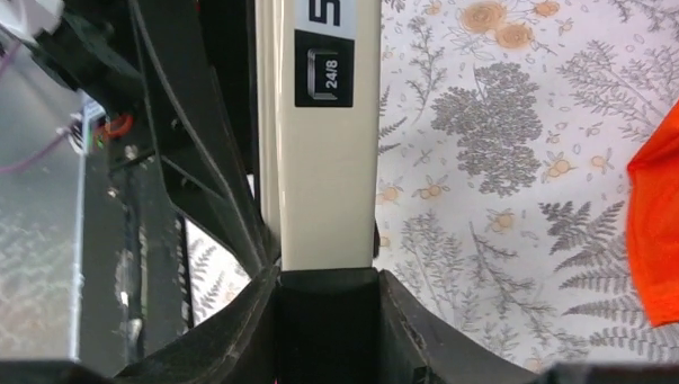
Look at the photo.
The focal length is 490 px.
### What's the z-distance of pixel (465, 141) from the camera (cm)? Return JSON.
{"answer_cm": 40.8}

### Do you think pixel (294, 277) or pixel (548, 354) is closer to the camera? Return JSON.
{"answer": "pixel (294, 277)"}

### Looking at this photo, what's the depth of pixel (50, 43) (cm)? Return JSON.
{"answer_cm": 46.1}

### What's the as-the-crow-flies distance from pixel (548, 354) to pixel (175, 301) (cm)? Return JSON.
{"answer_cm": 30.9}

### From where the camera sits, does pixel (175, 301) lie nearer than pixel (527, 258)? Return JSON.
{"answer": false}

